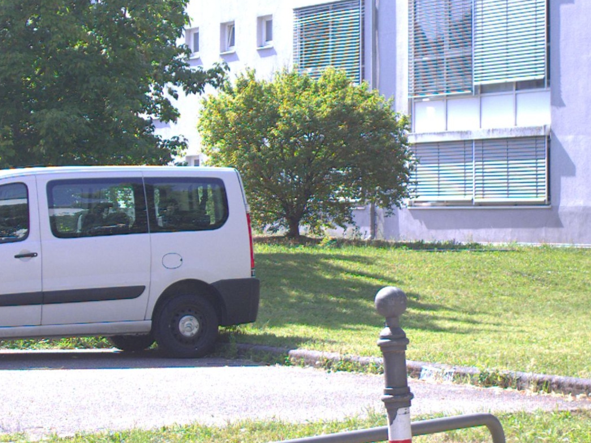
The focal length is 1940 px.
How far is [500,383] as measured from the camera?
15110 mm

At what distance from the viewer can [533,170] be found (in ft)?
119

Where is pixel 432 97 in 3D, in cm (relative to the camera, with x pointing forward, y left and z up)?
(3930, -277, 250)

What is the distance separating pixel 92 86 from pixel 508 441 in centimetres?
1737

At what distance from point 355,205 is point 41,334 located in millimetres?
17234

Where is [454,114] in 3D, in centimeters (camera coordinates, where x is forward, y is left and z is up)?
(3860, -316, 212)

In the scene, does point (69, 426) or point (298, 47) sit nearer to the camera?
point (69, 426)

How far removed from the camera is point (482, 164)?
37696 millimetres

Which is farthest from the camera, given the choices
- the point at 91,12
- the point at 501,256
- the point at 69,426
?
the point at 501,256

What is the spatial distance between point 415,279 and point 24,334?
32.2ft

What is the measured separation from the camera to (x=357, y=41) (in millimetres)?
41453

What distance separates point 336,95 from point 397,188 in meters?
2.31

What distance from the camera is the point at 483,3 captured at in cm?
4172

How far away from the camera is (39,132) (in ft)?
94.8

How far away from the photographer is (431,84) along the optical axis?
129 feet

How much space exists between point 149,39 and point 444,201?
13.5m

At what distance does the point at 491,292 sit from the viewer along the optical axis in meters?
27.1

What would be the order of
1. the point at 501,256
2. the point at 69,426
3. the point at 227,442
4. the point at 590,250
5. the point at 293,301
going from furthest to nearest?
the point at 590,250, the point at 501,256, the point at 293,301, the point at 69,426, the point at 227,442

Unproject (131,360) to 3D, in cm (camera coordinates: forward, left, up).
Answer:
(1925, 164, -137)

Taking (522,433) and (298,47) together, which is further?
(298,47)

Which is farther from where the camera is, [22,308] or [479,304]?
[479,304]

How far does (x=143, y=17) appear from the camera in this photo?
26645 mm

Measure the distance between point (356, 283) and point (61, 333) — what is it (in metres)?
8.22
